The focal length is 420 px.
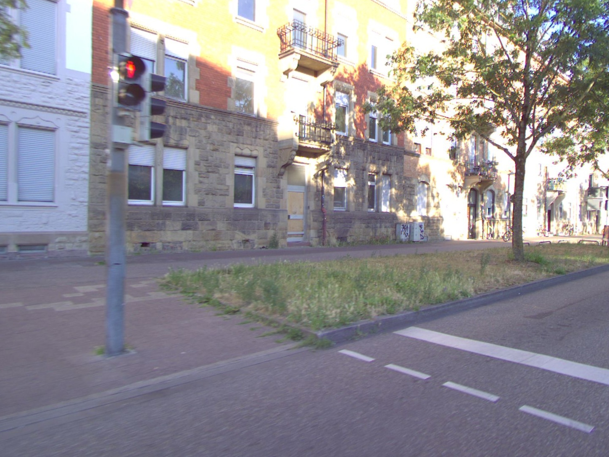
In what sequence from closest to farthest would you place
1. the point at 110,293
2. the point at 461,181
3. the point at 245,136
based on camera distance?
1. the point at 110,293
2. the point at 245,136
3. the point at 461,181

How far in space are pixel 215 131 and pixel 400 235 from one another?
11.4 metres

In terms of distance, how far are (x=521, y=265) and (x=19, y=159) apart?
1426cm

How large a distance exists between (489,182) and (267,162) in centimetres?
1816

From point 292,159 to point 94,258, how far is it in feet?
26.4

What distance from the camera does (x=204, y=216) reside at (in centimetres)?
1507

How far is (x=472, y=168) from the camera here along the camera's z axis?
2797 cm

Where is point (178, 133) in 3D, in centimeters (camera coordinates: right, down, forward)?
(-430, -312, 1441)

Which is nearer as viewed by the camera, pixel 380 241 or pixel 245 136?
pixel 245 136

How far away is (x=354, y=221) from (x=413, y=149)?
6227mm

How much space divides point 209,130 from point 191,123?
0.73m

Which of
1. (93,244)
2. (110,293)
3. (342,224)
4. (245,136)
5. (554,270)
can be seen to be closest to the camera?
(110,293)

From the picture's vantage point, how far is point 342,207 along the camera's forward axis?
65.9ft

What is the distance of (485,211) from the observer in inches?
1137

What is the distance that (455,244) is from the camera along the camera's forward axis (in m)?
21.2

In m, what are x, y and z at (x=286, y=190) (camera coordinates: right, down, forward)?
(-0.76, -1.53, 17.54)

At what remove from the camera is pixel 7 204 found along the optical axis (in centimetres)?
1155

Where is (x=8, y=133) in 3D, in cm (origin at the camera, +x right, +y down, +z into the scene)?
(-798, -247, 1162)

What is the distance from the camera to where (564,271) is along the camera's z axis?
36.2ft

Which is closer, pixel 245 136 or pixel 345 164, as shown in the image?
pixel 245 136

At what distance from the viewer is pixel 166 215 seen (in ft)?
46.6

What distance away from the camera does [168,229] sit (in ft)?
47.0
